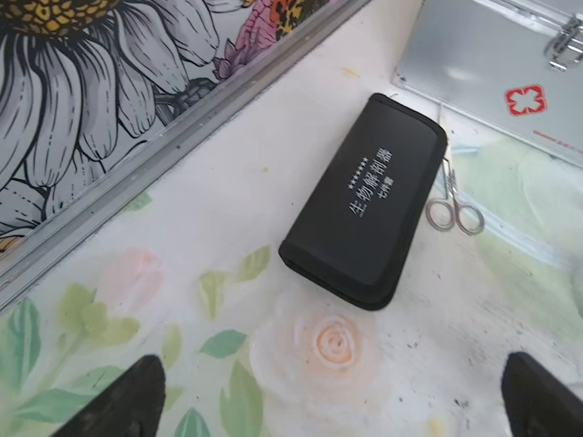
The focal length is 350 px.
If the hand keeps moving straight where it points, how far until the fingertips are level with the black pouch at (344, 247) (centimetres)? Just the number. 14.1
How much do the fingers need to go left or right to get in line with the black pouch at (344, 247) (centimetres)? right 0.4
